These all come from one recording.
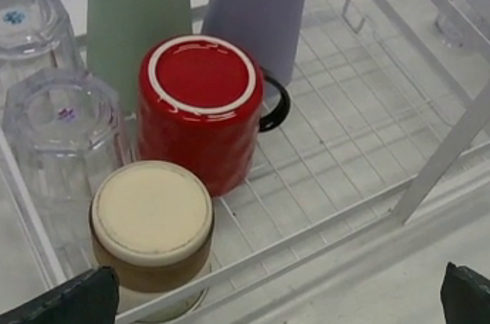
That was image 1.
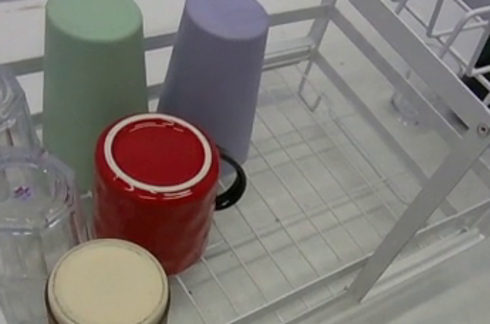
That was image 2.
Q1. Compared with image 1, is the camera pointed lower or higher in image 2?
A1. higher

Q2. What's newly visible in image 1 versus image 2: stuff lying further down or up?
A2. down

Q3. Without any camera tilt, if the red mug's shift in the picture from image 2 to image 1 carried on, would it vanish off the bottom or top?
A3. top

